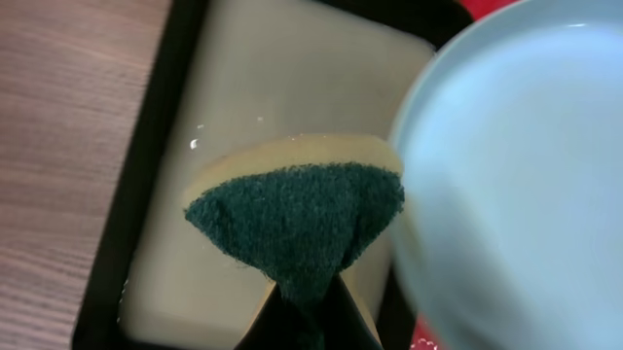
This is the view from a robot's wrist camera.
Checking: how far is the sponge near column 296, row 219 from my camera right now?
Around 7.1 centimetres.
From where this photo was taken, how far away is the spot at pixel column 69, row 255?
Roughly 19.8 centimetres.
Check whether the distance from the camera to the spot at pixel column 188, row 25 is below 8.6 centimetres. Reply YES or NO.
NO
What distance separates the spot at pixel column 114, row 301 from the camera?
That's 19.5 centimetres.
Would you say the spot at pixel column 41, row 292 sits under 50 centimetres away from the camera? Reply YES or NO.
YES
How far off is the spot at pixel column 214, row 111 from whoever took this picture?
It's roughly 21.3 centimetres from the lens.
